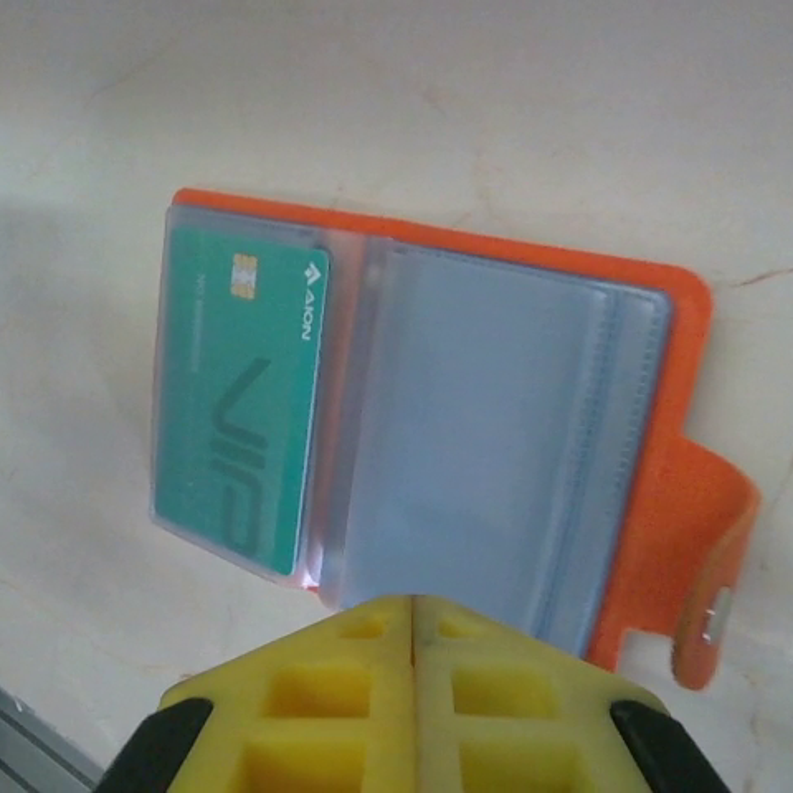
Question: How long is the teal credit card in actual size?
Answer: Around 8.7cm

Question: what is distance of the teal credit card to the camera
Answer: Around 16.5cm

